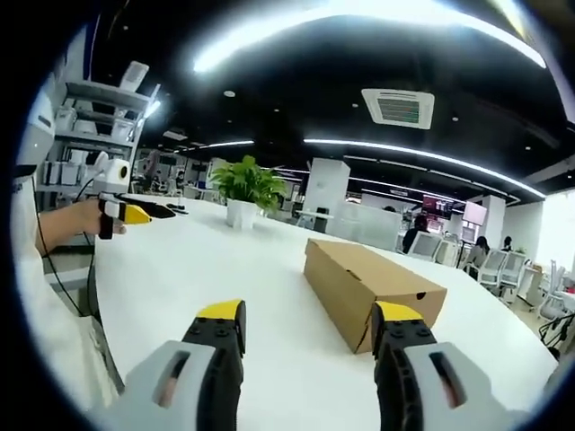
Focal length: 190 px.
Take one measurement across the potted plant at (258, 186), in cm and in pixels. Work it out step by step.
Physical size ≈ 25.3 cm
Edge pixels: (227, 201), (277, 178)
Size in pixels = √((277 - 227)² + (201 - 178)²) = 55 px
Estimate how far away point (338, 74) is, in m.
1.886
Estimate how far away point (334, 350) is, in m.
0.202
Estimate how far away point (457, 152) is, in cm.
259.7
